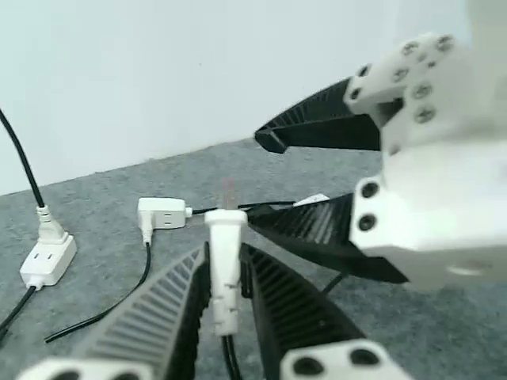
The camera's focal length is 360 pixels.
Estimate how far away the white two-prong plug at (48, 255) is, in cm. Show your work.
Real size ~ 5.7 cm
Endpoints: (40, 288), (58, 223)
Size in the image = sqrt((58 - 40)**2 + (288 - 223)**2) = 67 px
Depth = focal length * real size / size in the image = 360 * 5.7 / 67 = 30.6 cm
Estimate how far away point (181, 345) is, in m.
0.082
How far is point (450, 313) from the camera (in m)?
0.316
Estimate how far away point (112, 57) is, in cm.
42.5
